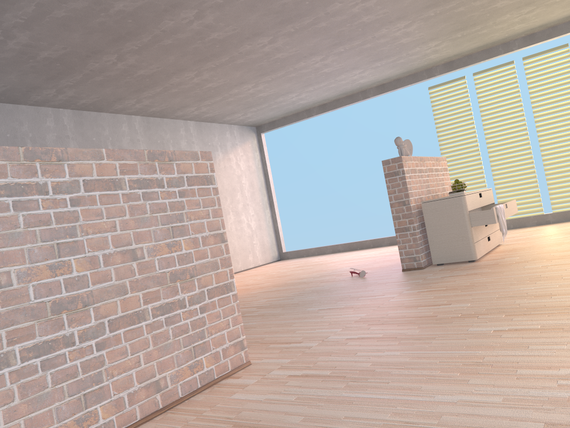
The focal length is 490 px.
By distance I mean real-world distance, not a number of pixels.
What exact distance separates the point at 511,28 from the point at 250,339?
5.20 m

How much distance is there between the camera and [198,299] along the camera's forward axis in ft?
7.19

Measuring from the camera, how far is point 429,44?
6028 mm

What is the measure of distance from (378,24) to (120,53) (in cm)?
257

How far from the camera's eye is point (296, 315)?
11.3ft

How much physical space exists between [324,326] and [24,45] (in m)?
3.33

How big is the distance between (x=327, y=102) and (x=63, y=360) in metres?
7.03

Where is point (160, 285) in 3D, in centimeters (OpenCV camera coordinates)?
(-51, 29, 203)

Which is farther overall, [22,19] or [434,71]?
[434,71]

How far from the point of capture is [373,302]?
3393 millimetres

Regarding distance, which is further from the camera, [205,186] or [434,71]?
[434,71]

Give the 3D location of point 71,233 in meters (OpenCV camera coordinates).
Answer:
(-0.76, 0.07, 1.75)

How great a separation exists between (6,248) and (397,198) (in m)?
3.60

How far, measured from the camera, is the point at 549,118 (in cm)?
640

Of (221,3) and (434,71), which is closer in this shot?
(221,3)

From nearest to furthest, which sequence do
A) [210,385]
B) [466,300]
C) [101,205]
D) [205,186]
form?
[101,205]
[210,385]
[205,186]
[466,300]

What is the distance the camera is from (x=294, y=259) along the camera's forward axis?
8470 mm

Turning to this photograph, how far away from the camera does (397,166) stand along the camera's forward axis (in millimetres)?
4565

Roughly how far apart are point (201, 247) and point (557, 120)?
5811 millimetres

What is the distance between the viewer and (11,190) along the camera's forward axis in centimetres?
160

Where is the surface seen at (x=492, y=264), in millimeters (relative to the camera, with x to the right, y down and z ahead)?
(1697, 416, 4029)

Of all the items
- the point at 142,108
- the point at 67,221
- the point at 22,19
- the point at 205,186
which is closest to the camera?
the point at 67,221

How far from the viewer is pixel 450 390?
1.63 metres
